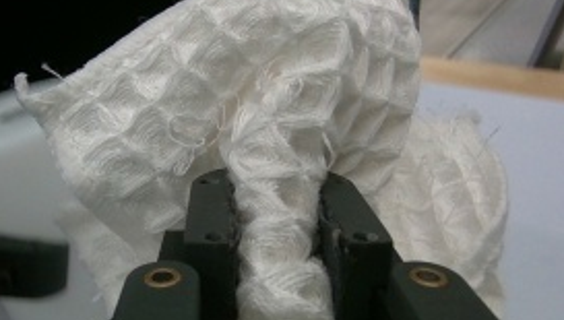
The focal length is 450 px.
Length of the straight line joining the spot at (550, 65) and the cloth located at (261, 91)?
around 67.0 inches
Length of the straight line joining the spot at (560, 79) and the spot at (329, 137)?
around 16.5 inches
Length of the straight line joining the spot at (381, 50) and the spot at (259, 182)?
around 1.7 inches
